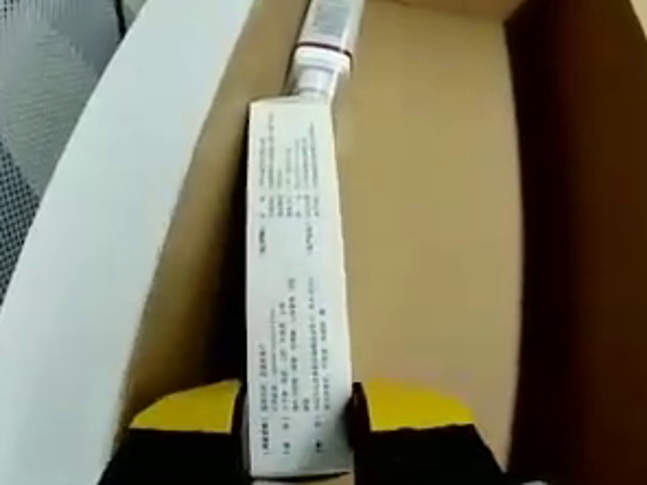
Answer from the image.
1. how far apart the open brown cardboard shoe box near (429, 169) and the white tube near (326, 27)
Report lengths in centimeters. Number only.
8.5
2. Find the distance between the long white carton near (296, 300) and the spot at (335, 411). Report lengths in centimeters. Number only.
3.2
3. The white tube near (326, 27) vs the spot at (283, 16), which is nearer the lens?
spot at (283, 16)
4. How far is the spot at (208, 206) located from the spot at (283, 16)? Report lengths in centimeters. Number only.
9.7
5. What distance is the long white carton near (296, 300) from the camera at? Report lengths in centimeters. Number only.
12.5
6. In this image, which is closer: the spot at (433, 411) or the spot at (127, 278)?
spot at (433, 411)
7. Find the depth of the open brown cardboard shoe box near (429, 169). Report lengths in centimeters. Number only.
21.4
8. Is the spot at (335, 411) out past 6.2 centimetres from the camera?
Yep
